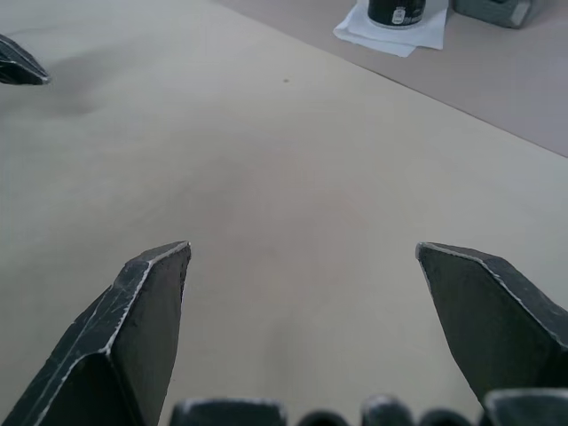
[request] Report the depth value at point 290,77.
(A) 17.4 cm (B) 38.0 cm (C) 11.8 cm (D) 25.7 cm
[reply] D
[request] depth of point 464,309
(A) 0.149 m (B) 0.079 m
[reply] B
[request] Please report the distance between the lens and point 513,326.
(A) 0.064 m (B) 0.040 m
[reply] A
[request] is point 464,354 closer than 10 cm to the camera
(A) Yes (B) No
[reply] A
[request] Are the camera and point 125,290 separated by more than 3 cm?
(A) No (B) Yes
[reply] B
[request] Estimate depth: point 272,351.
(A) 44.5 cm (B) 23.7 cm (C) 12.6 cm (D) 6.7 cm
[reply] C
